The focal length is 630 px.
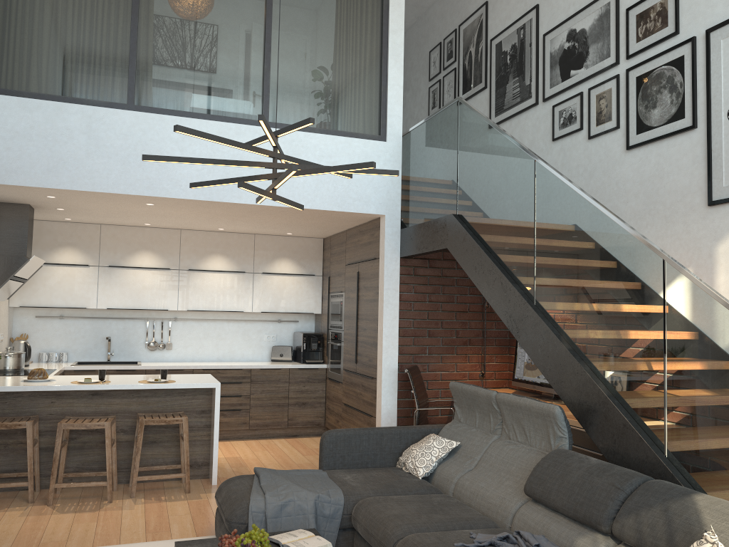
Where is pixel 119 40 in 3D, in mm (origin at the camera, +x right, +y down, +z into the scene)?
(-2050, -1949, 5278)

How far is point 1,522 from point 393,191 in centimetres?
406

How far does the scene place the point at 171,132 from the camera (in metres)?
5.34

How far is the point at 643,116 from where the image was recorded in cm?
474

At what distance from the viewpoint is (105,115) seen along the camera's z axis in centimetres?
517

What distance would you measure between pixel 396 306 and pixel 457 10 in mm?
4025

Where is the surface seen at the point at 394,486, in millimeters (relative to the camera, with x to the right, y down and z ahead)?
(181, 1307, 3871)

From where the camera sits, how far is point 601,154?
204 inches

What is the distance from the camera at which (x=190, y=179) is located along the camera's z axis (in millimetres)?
5368

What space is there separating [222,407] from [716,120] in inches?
217

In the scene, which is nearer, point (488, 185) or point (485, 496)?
point (485, 496)

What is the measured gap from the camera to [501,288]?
429 centimetres

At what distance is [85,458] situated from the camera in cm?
518

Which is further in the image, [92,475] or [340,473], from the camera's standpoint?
[92,475]

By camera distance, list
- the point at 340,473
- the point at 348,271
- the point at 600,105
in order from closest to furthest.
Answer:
the point at 340,473, the point at 600,105, the point at 348,271

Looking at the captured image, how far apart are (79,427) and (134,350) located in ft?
8.93

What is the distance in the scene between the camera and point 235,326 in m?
7.80

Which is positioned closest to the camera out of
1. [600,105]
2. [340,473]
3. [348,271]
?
[340,473]

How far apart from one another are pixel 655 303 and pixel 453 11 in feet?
19.1

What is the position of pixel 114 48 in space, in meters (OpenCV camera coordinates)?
(-2.09, -1.88, 5.26)

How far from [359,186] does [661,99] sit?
2598 millimetres

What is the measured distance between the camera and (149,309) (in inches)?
282

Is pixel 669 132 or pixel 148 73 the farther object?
pixel 148 73
